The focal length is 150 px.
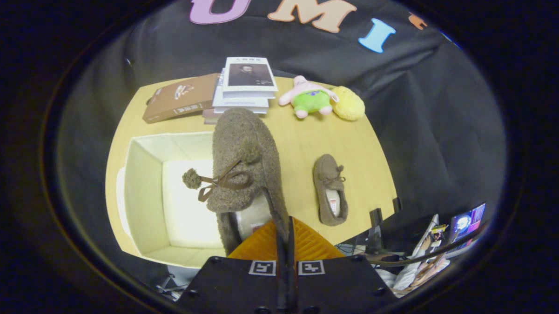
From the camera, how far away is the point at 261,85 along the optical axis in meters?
0.431

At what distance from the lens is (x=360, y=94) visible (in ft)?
2.954

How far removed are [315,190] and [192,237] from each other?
1.264ft

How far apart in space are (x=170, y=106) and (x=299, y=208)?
547 millimetres

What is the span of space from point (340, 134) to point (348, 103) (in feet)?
0.529

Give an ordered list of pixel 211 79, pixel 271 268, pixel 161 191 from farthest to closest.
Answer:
pixel 211 79
pixel 161 191
pixel 271 268

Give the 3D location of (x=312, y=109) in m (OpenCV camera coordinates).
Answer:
(0.113, -0.193, 0.507)

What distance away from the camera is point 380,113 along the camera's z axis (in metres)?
1.005

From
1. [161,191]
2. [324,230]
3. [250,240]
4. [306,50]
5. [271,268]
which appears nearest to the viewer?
[271,268]

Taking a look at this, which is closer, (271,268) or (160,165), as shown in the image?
(271,268)

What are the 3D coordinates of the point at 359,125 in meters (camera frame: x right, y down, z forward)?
(0.374, -0.173, 0.640)

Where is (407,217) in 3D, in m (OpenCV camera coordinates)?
(1.069, 0.576, 0.838)

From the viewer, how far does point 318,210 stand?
416 millimetres

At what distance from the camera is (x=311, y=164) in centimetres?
47.8

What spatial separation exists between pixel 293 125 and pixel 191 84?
1.402ft

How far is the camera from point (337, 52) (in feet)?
1.932

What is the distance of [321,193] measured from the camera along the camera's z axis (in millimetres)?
385

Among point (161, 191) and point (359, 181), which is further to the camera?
point (359, 181)

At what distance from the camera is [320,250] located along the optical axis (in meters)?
0.080

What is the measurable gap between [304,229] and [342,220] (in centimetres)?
28.2

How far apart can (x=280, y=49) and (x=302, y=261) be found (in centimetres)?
87.0

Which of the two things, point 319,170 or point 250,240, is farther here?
point 319,170

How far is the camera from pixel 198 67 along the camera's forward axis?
0.599 meters
